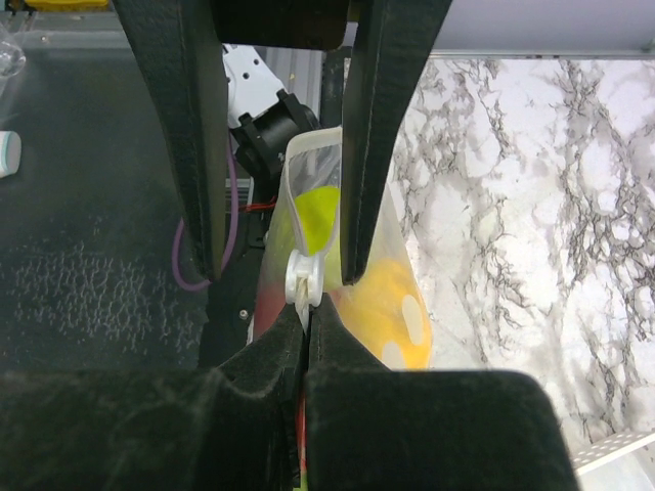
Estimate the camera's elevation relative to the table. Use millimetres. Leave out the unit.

473

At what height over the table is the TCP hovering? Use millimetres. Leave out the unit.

328

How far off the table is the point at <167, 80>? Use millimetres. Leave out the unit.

411

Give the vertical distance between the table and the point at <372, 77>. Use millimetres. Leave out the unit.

410

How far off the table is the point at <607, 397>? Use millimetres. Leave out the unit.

0

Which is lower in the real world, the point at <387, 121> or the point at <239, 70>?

point at <239, 70>

